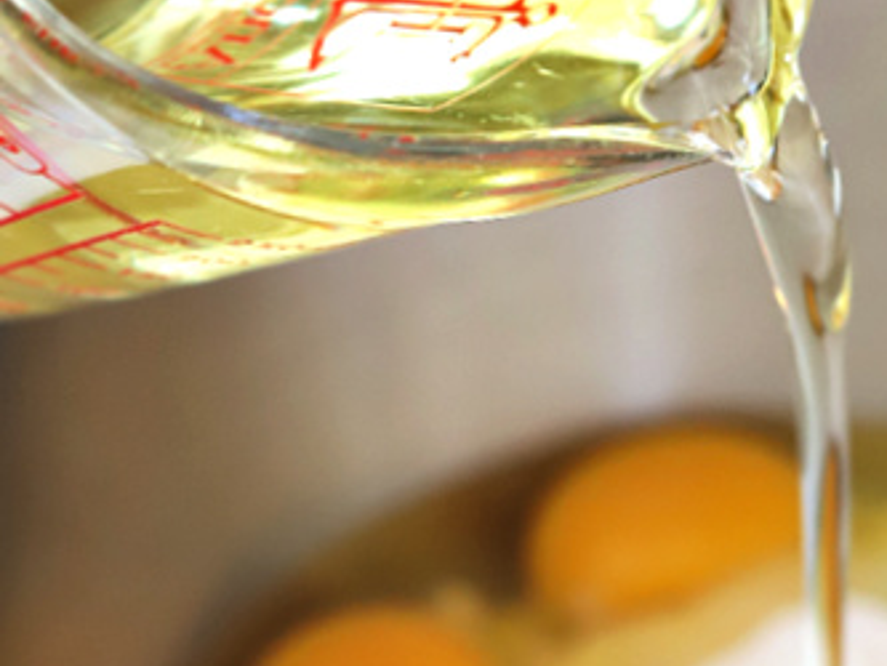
sensor-to-egg yolk at <659, 520> distance ... 64.5 cm
sensor-to-point <664, 614> distance ... 64.6 cm
sensor-to-point <382, 598> distance ... 64.2 cm
sensor-to-point <685, 382> distance ... 65.9 cm
sensor-to-point <118, 496> distance ... 60.2 cm
Euclidean distance point <685, 382> to the egg yolk at <659, 520> ... 2.6 cm
